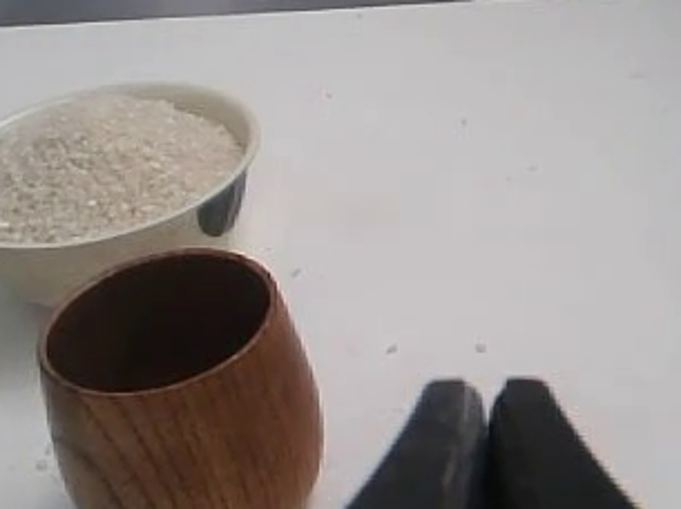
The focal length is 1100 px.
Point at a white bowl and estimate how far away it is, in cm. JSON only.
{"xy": [41, 273], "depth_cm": 39.9}
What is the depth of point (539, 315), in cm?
41.8
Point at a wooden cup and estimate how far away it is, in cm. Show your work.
Position in the image: (181, 391)
Edges: (54, 448), (312, 375)
Span in the image = √((312 − 54)² + (448 − 375)²) = 268 px
Real span ≈ 7.2 cm
Depth = focal length × real span / span in the image = 1100 × 7.2 / 268 = 29.6 cm
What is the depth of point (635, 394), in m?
0.379
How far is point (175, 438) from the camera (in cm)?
29.0
